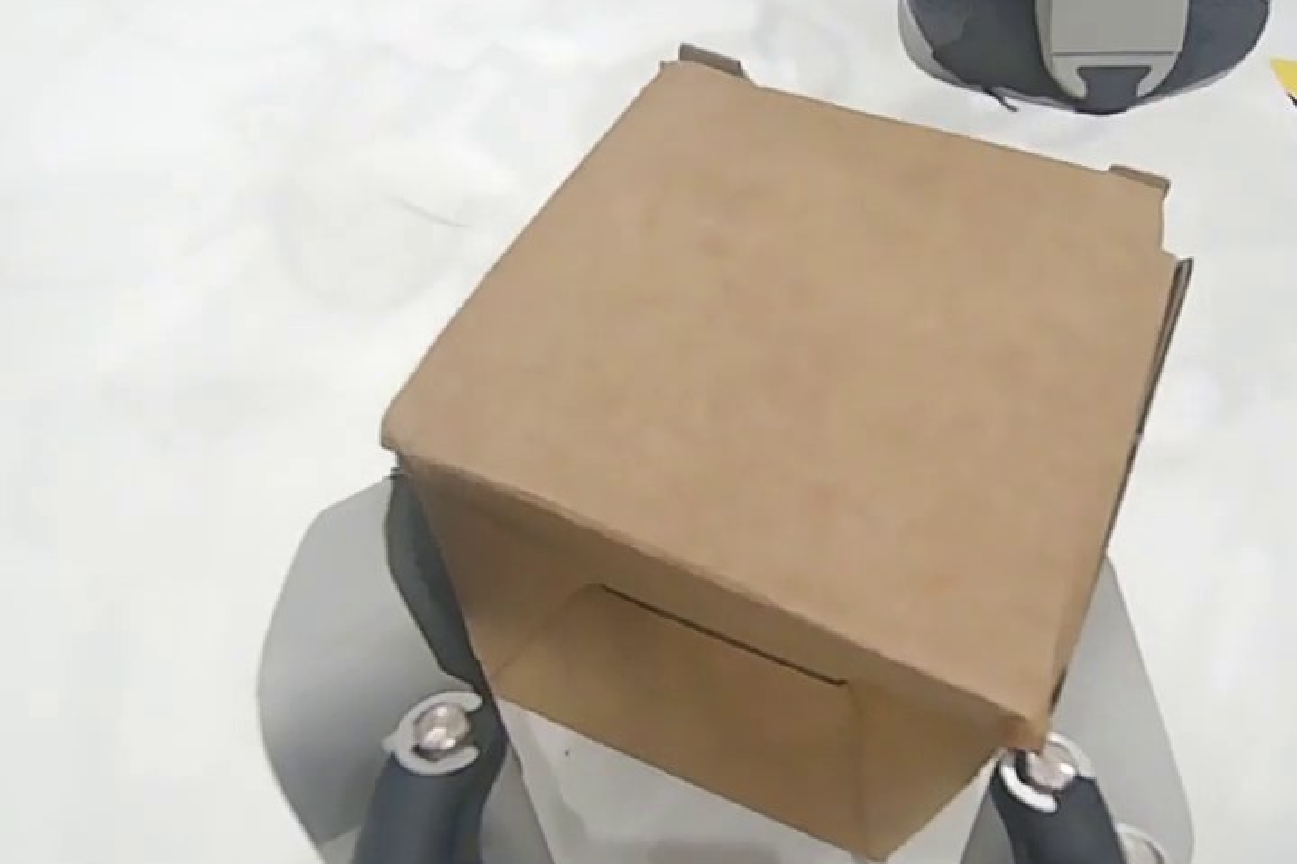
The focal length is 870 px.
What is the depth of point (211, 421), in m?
0.179
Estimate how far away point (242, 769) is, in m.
0.147
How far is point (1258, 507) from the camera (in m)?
0.216
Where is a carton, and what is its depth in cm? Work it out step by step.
Pixel: (791, 404)
Edges: (438, 336), (1105, 549)
Size in the image = √((1105 - 438)² + (549 - 336)²) = 700 px
Physical size ≈ 8.3 cm
Depth = focal length × physical size / size in the image = 870 × 8.3 / 700 = 10.3 cm
